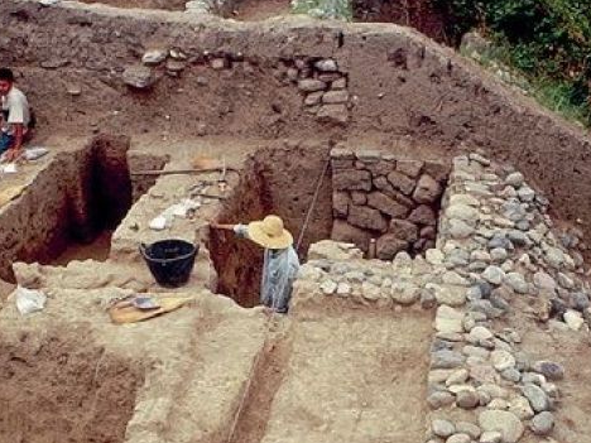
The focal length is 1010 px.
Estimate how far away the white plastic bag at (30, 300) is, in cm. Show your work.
Endpoints: (13, 299), (46, 299)
Real size ≈ 20.1 cm
Size in the image = 46 - 13 = 33 px
Depth = focal length * real size / size in the image = 1010 * 20.1 / 33 = 615.2 cm
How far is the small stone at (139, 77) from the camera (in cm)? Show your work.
Endpoints: (121, 77), (156, 77)
Real size ≈ 28.6 cm
Size in the image = 156 - 121 = 35 px
Depth = focal length * real size / size in the image = 1010 * 28.6 / 35 = 825.3 cm
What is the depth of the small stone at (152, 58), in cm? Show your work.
Endpoints: (141, 57), (167, 57)
Real size ≈ 20.9 cm
Size in the image = 167 - 141 = 26 px
Depth = focal length * real size / size in the image = 1010 * 20.9 / 26 = 811.9 cm
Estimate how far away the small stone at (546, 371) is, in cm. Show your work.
Endpoints: (532, 366), (563, 375)
Real size ≈ 17.0 cm
Size in the image = sqrt((563 - 532)^2 + (375 - 366)^2) = 32 px
Depth = focal length * real size / size in the image = 1010 * 17.0 / 32 = 536.6 cm
